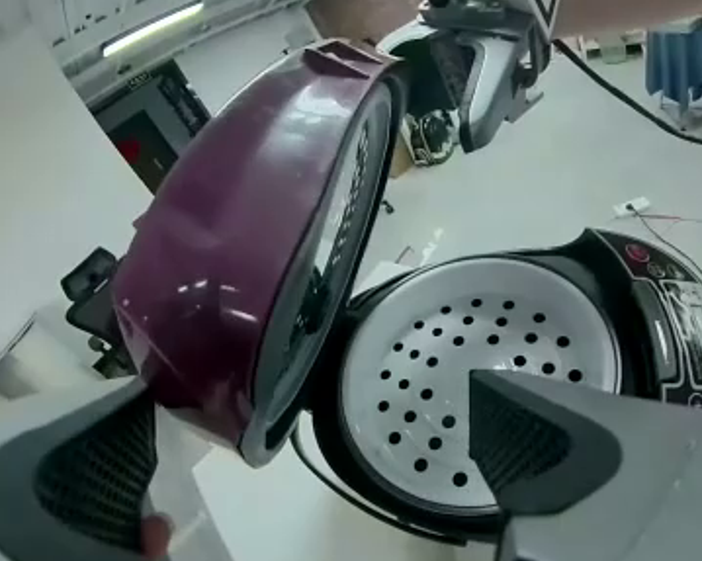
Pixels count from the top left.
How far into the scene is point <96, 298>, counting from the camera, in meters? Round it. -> 1.2 m.
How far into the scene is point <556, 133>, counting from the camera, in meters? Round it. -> 2.0 m.
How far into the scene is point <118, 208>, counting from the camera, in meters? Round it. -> 1.8 m.
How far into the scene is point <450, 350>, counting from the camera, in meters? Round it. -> 0.3 m.
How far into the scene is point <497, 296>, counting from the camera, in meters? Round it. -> 0.3 m.
